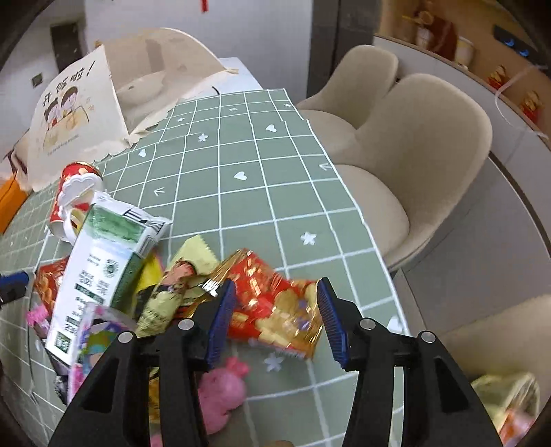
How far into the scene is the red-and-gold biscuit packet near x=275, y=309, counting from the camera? 121 millimeters or so.
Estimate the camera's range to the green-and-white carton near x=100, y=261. Looks like 117 millimeters.
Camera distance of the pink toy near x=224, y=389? That's 98 millimeters.
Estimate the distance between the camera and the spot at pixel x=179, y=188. It's 219 millimeters away.
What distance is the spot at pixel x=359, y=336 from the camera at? Somewhere near 71 millimeters.
